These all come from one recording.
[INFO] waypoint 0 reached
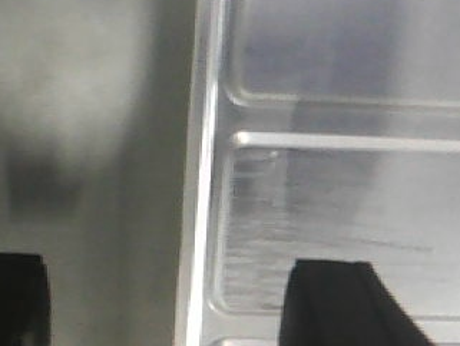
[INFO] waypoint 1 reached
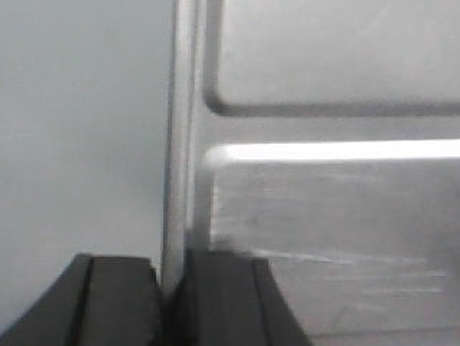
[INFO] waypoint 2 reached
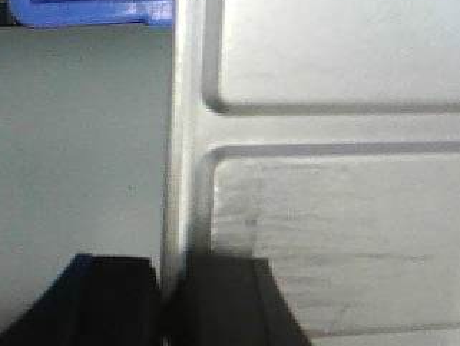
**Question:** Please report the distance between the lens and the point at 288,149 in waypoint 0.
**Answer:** about 151 mm

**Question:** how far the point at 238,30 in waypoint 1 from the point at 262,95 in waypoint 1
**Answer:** about 13 mm

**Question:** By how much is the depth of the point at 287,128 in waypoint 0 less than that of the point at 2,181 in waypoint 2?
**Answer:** 749 mm

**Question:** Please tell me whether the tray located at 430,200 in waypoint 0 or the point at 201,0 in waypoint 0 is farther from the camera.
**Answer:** the tray located at 430,200 in waypoint 0

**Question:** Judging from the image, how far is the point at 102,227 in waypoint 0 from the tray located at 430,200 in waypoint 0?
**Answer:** about 71 mm

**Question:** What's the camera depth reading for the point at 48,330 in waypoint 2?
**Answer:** about 90 mm

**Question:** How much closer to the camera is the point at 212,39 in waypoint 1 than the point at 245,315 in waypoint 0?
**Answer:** 31 mm

